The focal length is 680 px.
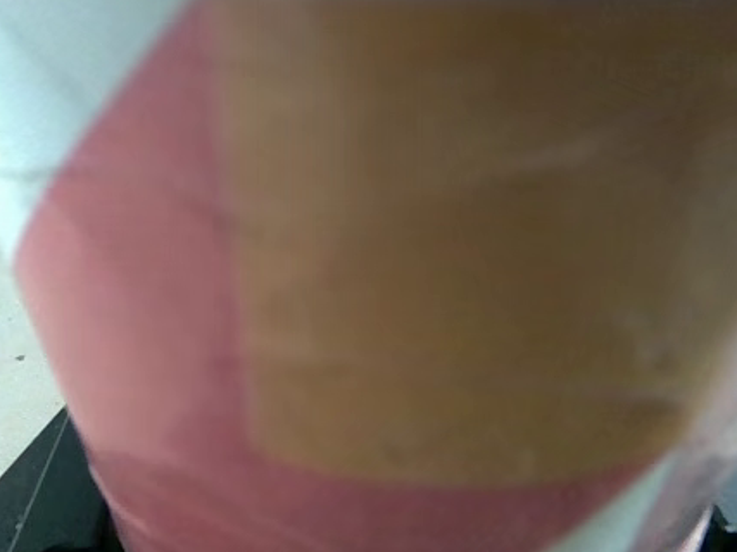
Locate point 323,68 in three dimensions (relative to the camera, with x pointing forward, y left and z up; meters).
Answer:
(0.045, 0.003, 0.014)

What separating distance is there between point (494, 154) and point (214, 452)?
0.107 feet

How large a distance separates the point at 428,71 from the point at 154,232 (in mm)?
23

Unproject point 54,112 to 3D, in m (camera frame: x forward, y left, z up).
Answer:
(0.051, 0.024, 0.013)

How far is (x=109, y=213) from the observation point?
0.052m

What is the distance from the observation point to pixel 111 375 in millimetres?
57

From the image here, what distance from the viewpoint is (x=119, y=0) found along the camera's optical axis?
0.046 metres

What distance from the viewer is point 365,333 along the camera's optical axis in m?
0.050

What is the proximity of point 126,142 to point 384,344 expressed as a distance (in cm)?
2.4

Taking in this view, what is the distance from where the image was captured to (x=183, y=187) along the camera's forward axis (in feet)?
0.161

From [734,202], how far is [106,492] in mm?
61

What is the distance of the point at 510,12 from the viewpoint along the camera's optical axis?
44 mm

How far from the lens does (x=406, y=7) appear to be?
0.044 m

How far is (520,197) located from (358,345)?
0.016 meters

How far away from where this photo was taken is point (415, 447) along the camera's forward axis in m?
0.053

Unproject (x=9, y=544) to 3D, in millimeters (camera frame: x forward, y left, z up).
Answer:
(60, 33, -25)

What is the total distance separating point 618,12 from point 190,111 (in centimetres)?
2.9

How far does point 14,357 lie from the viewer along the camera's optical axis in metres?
0.125
